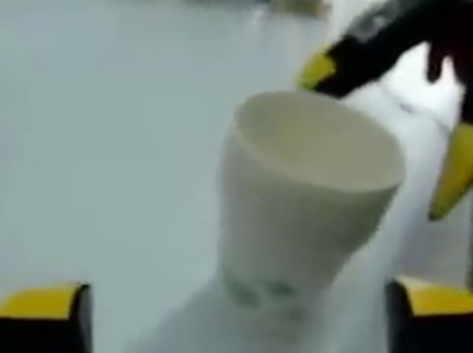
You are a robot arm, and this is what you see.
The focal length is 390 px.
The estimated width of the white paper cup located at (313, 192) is 6.4 centimeters.
